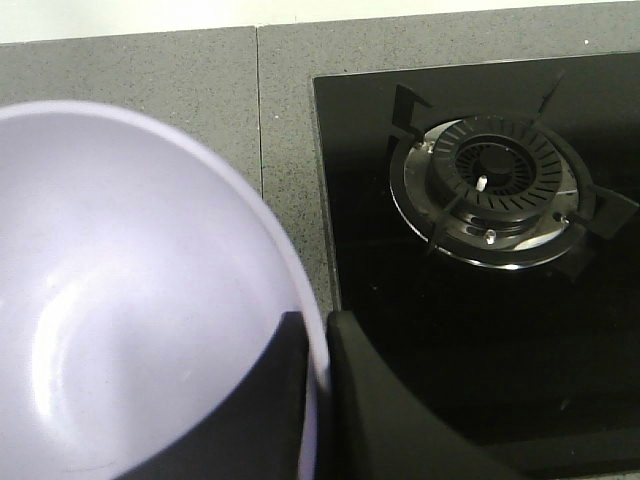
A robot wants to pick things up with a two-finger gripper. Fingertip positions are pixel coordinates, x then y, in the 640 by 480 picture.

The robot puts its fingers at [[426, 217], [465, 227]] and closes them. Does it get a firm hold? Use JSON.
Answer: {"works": true}

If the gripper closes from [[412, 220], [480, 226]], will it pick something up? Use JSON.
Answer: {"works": true}

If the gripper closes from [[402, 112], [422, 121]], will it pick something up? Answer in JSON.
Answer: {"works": false, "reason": "too_narrow"}

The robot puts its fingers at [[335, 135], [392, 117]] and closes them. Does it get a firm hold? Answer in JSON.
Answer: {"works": false, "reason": "finger_hits_object"}

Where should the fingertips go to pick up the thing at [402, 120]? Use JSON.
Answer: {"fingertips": [[377, 125], [434, 107]]}

